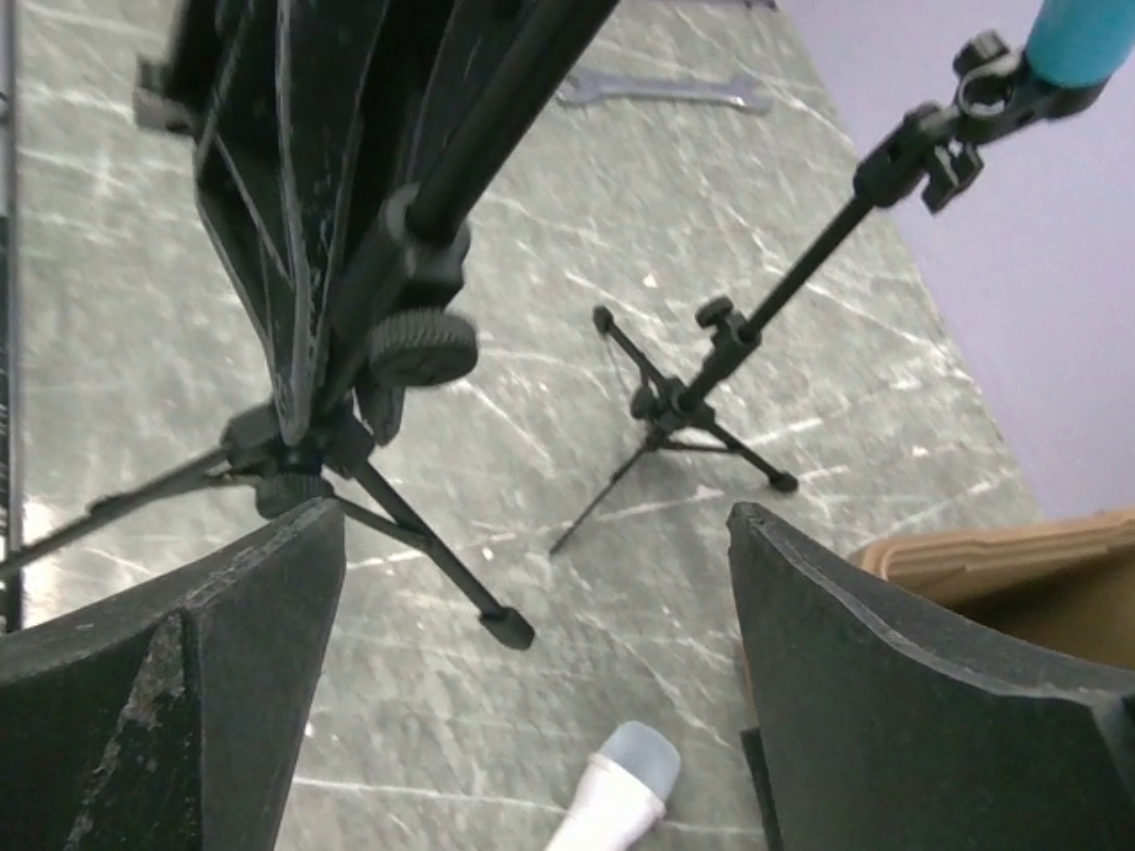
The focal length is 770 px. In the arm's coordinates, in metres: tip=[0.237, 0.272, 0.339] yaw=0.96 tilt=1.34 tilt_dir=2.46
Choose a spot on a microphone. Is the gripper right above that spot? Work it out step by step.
Microphone: pixel (629, 777)
Spot straight below the gripper: (406, 707)
Error right in the image ≈ 0.117 m
Error up in the image ≈ -0.036 m
Image right, in the arm's axes = (cos(yaw), sin(yaw)) = (cos(0.96), sin(0.96)) = (0.574, 0.819)
Image up, in the arm's axes = (-sin(yaw), cos(yaw)) = (-0.819, 0.574)
Move = error right × image right + error up × image up = 0.117 × (0.574, 0.819) + (-0.036) × (-0.819, 0.574) = (0.097, 0.075) m
Target = tip + move = (0.237, 0.272) + (0.097, 0.075) = (0.334, 0.347) m
Length of the move = √(0.097² + 0.075²) = 0.123 m
Lined up (within 0.02 m)? 0.123 ≥ 0.02, so no
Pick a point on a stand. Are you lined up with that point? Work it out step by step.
Stand: pixel (928, 151)
Spot straight below the gripper: (406, 707)
Error right in the image ≈ 0.151 m
Error up in the image ≈ 0.163 m
Image right, in the arm's axes = (cos(yaw), sin(yaw)) = (cos(0.96), sin(0.96)) = (0.574, 0.819)
Image up, in the arm's axes = (-sin(yaw), cos(yaw)) = (-0.819, 0.574)
Move = error right × image right + error up × image up = 0.151 × (0.574, 0.819) + 0.163 × (-0.819, 0.574) = (-0.047, 0.217) m
Target = tip + move = (0.237, 0.272) + (-0.047, 0.217) = (0.190, 0.489) m
Length of the move = √((-0.047)² + 0.217²) = 0.222 m
Lined up (within 0.02 m)? 0.222 ≥ 0.02, so no
